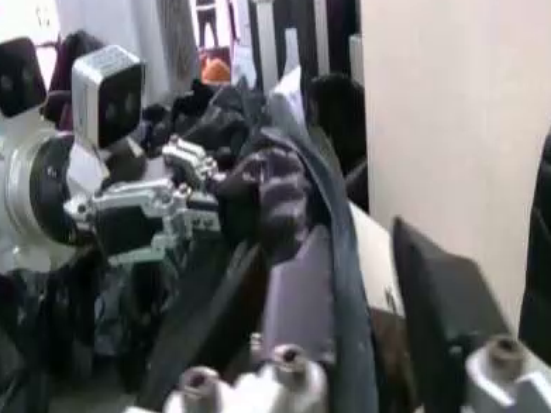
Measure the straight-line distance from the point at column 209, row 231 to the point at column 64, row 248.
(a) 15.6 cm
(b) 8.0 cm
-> a
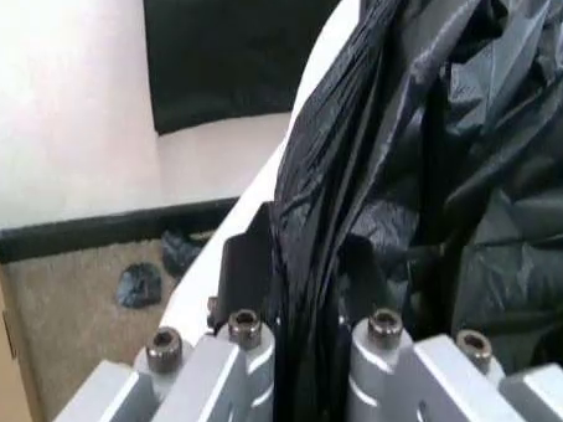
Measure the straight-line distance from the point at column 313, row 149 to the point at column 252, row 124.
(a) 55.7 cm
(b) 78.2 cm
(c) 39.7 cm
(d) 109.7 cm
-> c
